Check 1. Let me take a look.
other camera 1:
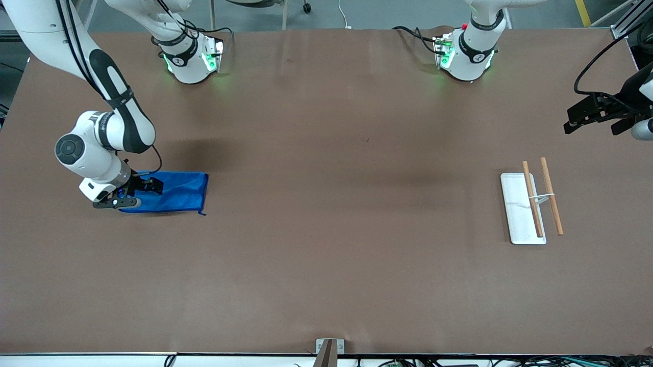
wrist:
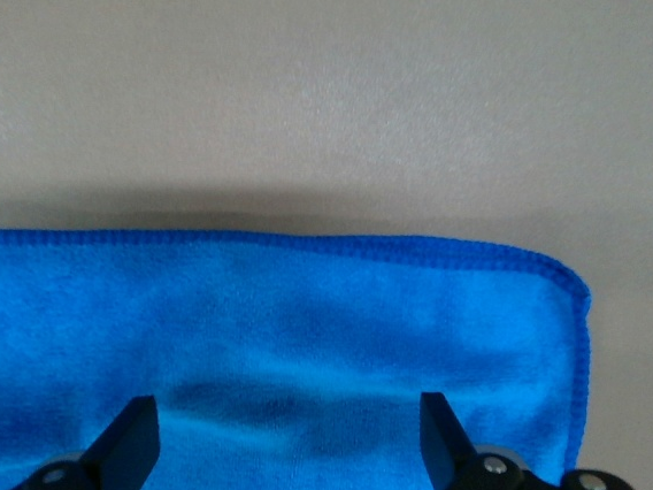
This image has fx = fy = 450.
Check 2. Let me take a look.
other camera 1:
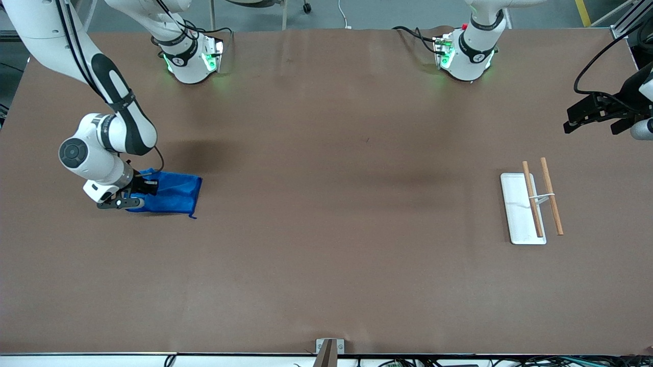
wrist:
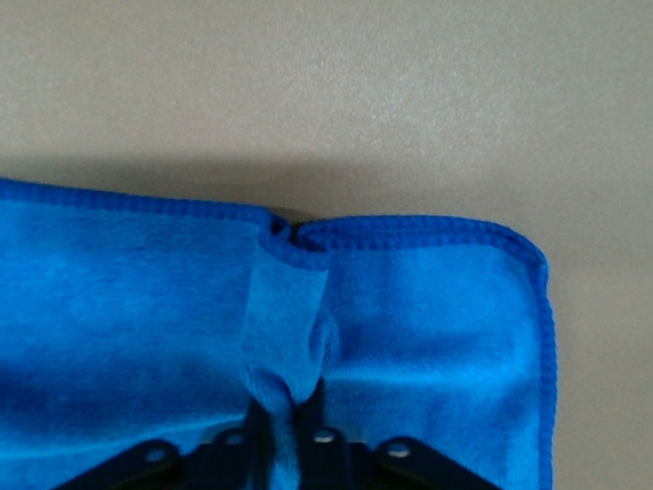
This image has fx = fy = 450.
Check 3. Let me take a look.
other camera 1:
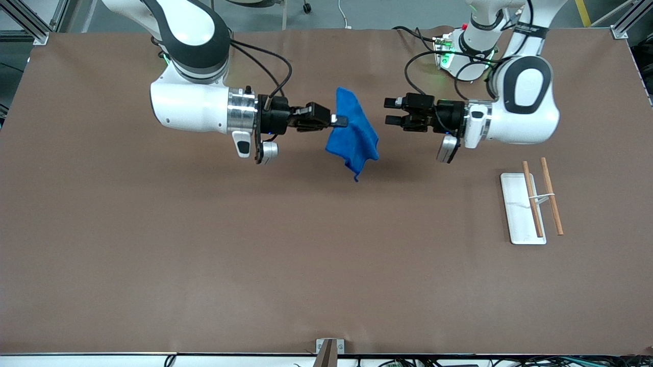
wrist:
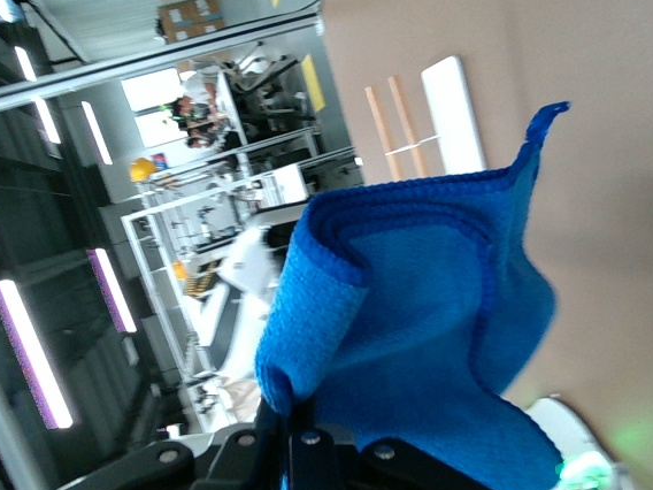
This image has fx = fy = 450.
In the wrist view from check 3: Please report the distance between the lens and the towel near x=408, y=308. 157 mm.
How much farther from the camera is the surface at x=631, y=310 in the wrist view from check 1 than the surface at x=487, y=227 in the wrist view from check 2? 23 mm.
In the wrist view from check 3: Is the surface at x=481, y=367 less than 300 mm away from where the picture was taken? Yep.
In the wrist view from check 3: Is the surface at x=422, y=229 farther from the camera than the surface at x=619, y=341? Nope.
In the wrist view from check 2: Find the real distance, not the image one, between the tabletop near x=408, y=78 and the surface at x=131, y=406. 138 mm.
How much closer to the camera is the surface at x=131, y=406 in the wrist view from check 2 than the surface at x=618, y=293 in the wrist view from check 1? 23 mm.
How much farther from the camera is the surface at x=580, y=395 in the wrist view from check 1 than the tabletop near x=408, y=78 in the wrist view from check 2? 28 mm.
